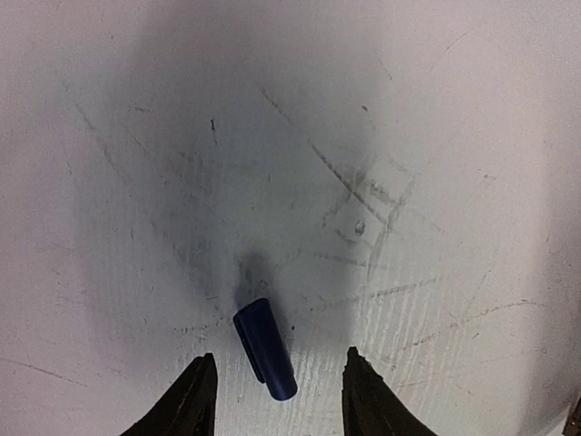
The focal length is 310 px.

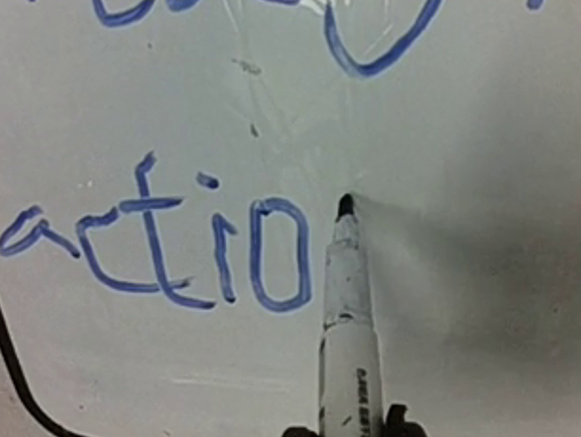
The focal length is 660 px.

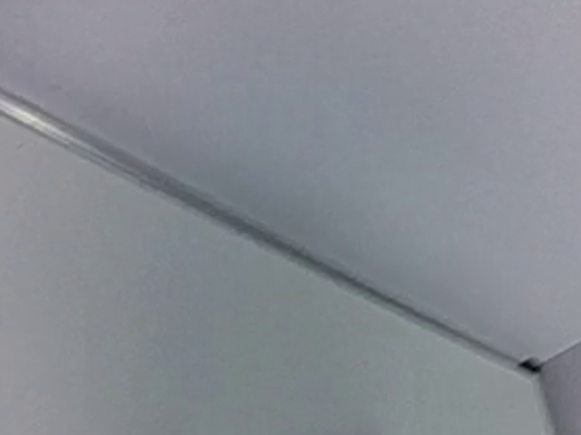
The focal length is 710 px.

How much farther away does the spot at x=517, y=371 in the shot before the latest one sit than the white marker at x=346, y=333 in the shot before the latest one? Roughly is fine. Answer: 4cm.
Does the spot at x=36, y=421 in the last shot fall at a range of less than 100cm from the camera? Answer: Yes.
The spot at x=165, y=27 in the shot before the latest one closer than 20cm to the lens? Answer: Yes.
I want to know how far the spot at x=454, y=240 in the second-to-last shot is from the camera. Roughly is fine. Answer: 14cm.
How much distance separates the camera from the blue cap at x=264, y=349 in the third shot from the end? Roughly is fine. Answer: 10cm.
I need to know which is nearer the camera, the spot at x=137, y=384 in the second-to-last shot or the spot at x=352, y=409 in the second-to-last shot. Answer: The spot at x=352, y=409 in the second-to-last shot.
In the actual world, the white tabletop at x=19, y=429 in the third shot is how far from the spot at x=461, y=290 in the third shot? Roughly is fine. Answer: 57cm.
